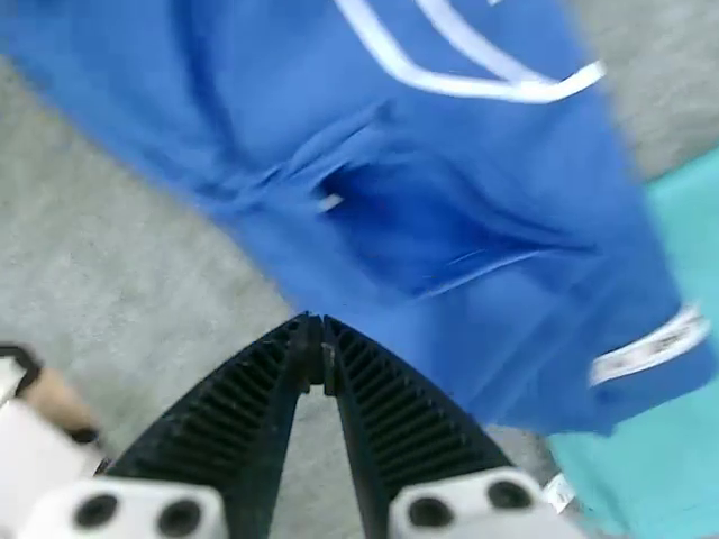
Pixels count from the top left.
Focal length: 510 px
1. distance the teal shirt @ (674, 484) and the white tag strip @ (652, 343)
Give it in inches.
3.9 inches
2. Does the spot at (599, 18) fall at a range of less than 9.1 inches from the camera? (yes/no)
Yes
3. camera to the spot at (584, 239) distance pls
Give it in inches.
6.6 inches
